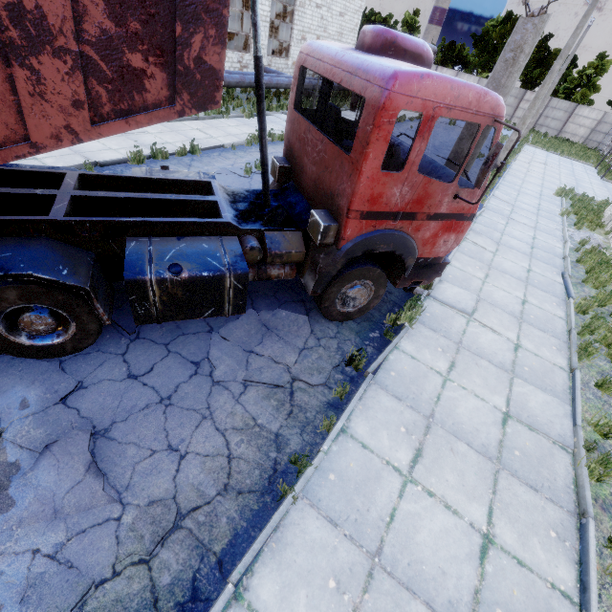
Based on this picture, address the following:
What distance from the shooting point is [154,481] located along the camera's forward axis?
3.28m

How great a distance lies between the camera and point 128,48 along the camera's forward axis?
2.19 meters

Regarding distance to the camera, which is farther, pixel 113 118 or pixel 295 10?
pixel 295 10

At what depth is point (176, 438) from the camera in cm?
364

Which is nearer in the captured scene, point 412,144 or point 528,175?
point 412,144

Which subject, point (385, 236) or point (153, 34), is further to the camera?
point (385, 236)

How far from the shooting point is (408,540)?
3346 millimetres

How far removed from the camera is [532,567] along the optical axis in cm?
339

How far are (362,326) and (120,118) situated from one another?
4576 mm

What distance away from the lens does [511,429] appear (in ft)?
15.4

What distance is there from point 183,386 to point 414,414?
3.34m

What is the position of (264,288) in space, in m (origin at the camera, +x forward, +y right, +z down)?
(5.98, -0.81, -0.35)

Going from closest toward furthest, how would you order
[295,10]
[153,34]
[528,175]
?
[153,34], [528,175], [295,10]

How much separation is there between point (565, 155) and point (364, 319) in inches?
1358

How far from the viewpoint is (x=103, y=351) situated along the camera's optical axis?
14.1 feet

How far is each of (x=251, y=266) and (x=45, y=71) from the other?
2.83 metres

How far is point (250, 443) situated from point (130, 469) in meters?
1.30

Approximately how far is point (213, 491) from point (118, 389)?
1806 mm

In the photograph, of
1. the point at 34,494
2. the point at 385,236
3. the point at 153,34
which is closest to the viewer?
the point at 153,34

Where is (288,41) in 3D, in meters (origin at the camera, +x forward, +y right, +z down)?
(23.86, -1.38, -20.62)

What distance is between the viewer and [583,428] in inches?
196

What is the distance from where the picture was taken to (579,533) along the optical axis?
3.77 m

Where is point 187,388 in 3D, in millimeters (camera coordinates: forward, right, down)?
(4133, -1595, 1117)
